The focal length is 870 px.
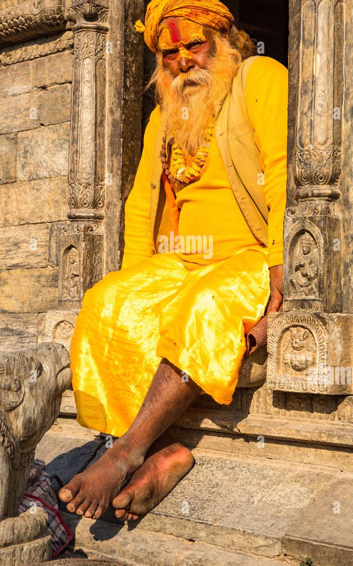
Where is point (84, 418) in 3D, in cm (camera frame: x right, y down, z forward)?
(-46, 67, 431)

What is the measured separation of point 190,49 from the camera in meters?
4.54

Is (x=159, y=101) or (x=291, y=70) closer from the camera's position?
(x=291, y=70)

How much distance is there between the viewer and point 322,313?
3.69 metres

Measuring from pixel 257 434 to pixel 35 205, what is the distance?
2.57 metres

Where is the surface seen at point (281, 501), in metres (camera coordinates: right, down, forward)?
(0.43, 0.89, 3.56)

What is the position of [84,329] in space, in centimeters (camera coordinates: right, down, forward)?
(-46, 23, 438)

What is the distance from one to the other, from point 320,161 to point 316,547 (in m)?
1.62

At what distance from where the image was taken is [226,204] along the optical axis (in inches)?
175

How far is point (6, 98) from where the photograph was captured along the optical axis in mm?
6094

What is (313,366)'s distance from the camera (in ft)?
12.1

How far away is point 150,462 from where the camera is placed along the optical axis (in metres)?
3.91

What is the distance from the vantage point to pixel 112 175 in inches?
208

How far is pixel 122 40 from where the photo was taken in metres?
5.28

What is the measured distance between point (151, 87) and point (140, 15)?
469 mm

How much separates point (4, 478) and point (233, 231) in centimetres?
178

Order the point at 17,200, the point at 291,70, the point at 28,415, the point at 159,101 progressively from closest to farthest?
the point at 28,415 < the point at 291,70 < the point at 159,101 < the point at 17,200

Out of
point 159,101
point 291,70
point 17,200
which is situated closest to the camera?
point 291,70

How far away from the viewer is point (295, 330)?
3.75 meters

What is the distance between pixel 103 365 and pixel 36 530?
1091 mm

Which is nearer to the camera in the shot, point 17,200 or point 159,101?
point 159,101

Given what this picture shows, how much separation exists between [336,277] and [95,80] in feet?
7.44

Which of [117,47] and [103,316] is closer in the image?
[103,316]
